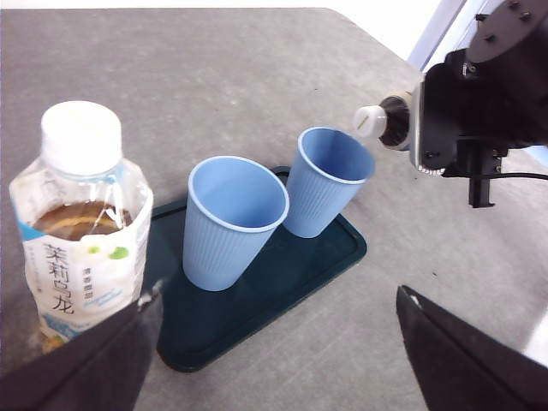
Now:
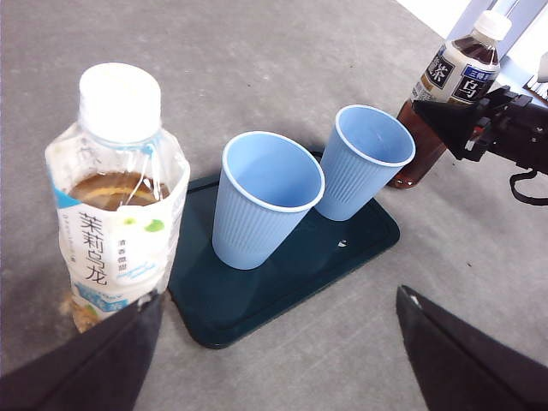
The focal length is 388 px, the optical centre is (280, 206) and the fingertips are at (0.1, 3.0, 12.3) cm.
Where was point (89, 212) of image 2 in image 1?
[53, 243]
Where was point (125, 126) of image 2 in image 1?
[87, 159]
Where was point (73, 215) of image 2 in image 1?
[38, 247]
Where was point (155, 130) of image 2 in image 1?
[116, 162]
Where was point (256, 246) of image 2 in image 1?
[225, 267]
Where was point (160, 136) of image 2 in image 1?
[122, 166]
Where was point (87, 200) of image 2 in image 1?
[52, 232]
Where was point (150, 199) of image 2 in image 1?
[115, 226]
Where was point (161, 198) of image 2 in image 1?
[124, 225]
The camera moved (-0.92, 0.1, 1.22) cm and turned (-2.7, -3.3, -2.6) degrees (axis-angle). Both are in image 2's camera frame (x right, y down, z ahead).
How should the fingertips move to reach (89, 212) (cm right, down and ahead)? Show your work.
In image 1: (53, 243)
Lens distortion: small
Corrected for the turn = (53, 243) rotated by (2.7, 3.3, 2.6) degrees = (82, 214)
Parallax in x = 82 - 89 = -7 px, too small to triangulate
Depth by eye ≈ 16.8 cm
Right of the camera = (x - centre x) · depth / focal length = (89 - 280) · 16.8 / 388 = -8.3 cm
Down from the camera = (y - centre y) · depth / focal length = (212 - 206) · 16.8 / 388 = 0.3 cm
Offset = (right, down, depth) - fingertips = (-8.3, 0.3, 16.8) - (0.1, 3.0, 12.3) = (-8.4, -2.7, 4.5) cm
Would the fingertips close on that exact spot? no
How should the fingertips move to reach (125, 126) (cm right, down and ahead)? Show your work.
In image 1: (87, 159)
Lens distortion: small
Corrected for the turn = (87, 159) rotated by (2.7, 3.3, 2.6) degrees = (116, 134)
Parallax in x = 116 - 125 = -9 px, too small to triangulate
Depth by eye ≈ 15.7 cm
Right of the camera = (x - centre x) · depth / focal length = (125 - 280) · 15.7 / 388 = -6.3 cm
Down from the camera = (y - centre y) · depth / focal length = (126 - 206) · 15.7 / 388 = -3.2 cm
Offset = (right, down, depth) - fingertips = (-6.3, -3.2, 15.7) - (0.1, 3.0, 12.3) = (-6.4, -6.2, 3.4) cm
Would the fingertips close on that exact spot? no
